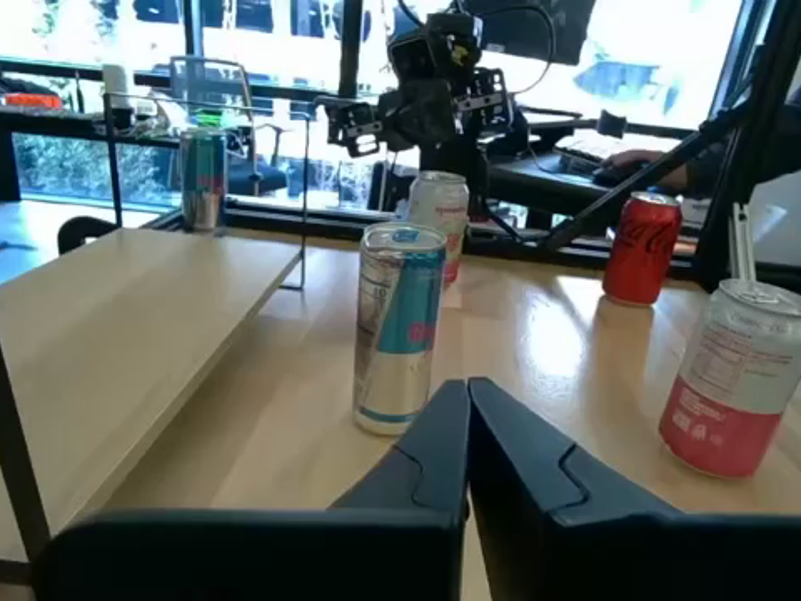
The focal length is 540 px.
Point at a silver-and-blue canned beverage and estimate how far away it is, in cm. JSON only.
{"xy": [403, 247], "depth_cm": 31.4}
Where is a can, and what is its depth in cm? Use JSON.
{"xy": [751, 343], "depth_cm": 31.7}
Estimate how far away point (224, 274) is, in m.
0.478
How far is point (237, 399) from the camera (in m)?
0.384
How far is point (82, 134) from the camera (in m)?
1.885
